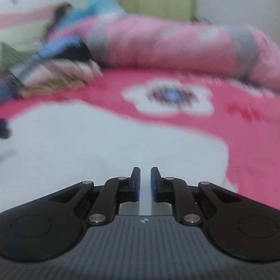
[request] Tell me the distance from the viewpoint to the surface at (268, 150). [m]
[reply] About 0.202 m.
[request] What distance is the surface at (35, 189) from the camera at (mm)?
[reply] About 167 mm.
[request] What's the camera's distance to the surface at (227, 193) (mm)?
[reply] 71 mm from the camera.
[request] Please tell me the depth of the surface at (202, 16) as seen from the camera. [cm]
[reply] 165.7 cm, roughly.
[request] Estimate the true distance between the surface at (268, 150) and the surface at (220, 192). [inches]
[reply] Just about 8.3 in.
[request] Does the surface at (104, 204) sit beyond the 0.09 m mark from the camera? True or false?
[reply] False.
